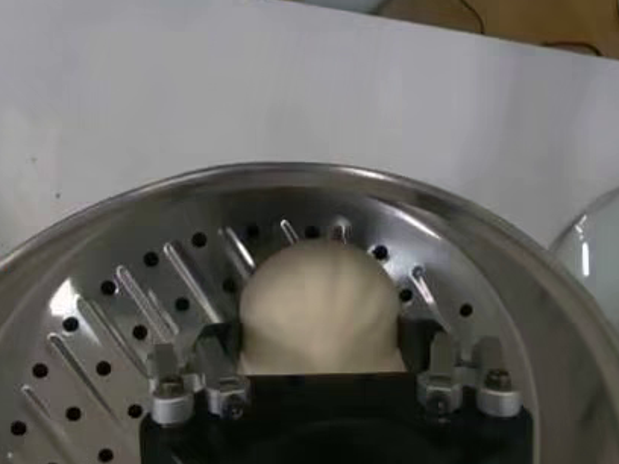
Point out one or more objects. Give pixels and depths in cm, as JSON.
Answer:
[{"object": "perforated tray", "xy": [125, 314], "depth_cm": 22.5}, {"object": "bun", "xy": [320, 307], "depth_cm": 23.0}]

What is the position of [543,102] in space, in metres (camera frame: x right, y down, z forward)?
(0.191, -0.106, 0.405)

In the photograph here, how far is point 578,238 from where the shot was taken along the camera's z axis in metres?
0.42

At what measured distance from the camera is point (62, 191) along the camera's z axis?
35.5 cm

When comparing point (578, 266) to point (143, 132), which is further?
point (578, 266)

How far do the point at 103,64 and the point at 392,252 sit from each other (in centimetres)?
25.0

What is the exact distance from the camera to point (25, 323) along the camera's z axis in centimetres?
21.0

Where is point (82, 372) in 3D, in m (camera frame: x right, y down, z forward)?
(-0.102, 0.063, 0.225)

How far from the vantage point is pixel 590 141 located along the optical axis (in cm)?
41.7

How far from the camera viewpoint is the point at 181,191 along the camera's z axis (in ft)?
0.59

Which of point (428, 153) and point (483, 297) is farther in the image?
point (428, 153)

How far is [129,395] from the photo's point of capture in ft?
0.80

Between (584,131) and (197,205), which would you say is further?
(584,131)

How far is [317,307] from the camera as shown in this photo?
230 mm

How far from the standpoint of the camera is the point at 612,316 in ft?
1.44

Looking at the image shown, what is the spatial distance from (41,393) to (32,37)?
0.25 meters

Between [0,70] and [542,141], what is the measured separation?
16.24 inches

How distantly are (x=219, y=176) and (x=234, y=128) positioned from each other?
204mm
